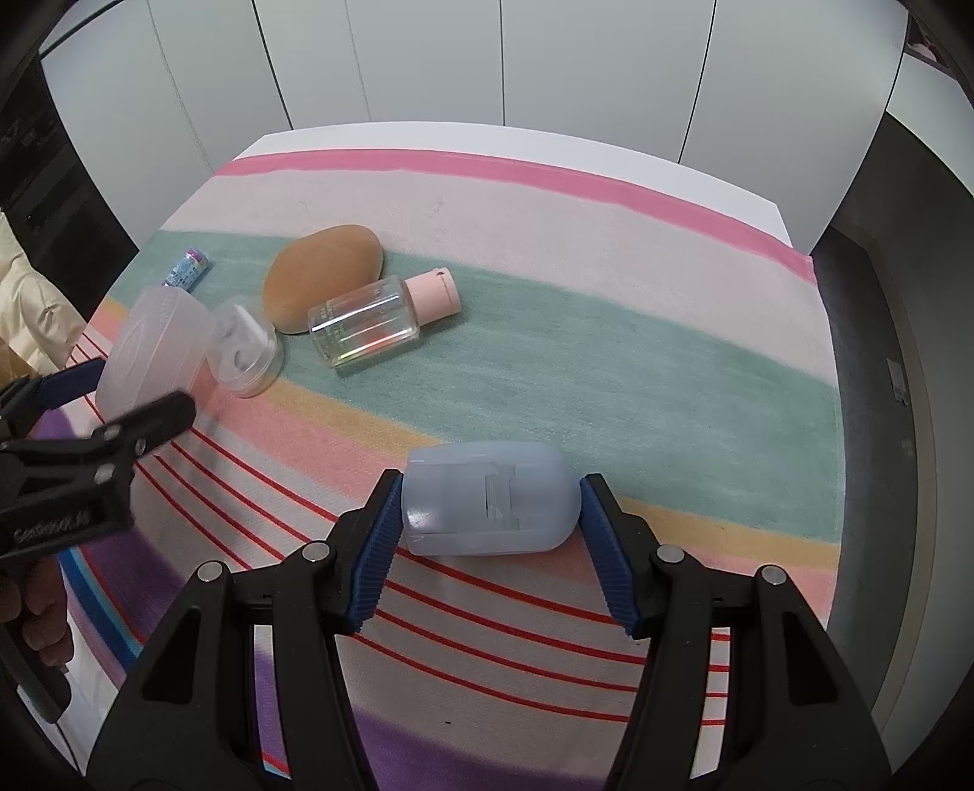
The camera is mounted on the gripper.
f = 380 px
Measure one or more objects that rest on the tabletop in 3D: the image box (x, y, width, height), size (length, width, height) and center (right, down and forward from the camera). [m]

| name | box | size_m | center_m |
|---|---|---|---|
| clear bottle pink cap | [405, 268, 56, 58] | [0.018, 0.015, 0.023] | [-0.021, -0.037, 0.150] |

